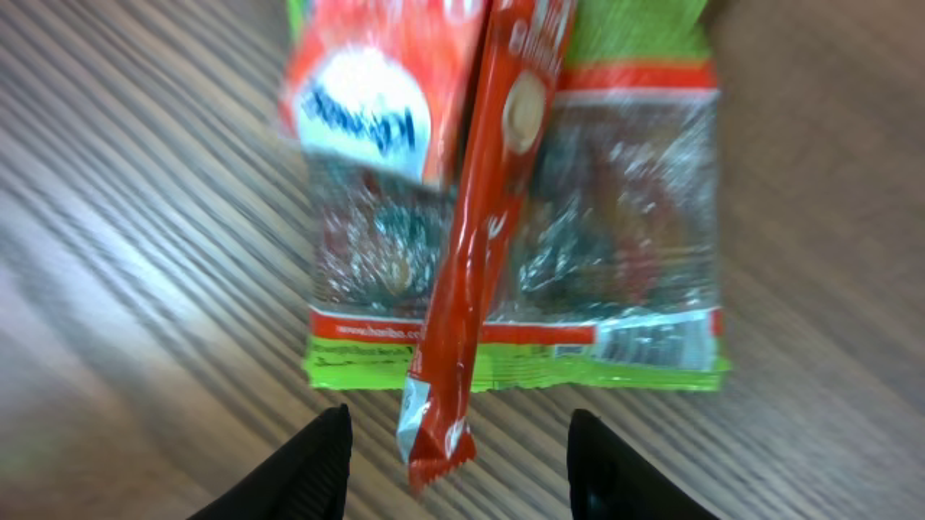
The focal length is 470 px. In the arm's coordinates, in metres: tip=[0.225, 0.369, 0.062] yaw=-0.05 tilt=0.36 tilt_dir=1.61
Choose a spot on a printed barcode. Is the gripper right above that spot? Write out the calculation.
Printed barcode: pixel (667, 341)
Where the gripper would land: (460, 389)
Error right in the image: about 0.062 m
Error up in the image: about 0.007 m
Image right, in the arm's axes = (cos(yaw), sin(yaw)) = (cos(-0.05), sin(-0.05)) = (0.999, -0.050)
Image up, in the arm's axes = (-sin(yaw), cos(yaw)) = (0.050, 0.999)
Move = error right * image right + error up * image up = 0.062 * (0.999, -0.050) + 0.007 * (0.050, 0.999) = (0.062, 0.004) m
New position = tip + move = (0.225, 0.369) + (0.062, 0.004) = (0.287, 0.373) m
Length of the move = sqrt(0.062^2 + 0.004^2) = 0.062 m
Lined up (within 0.02 m)? 0.062 >= 0.02, so no
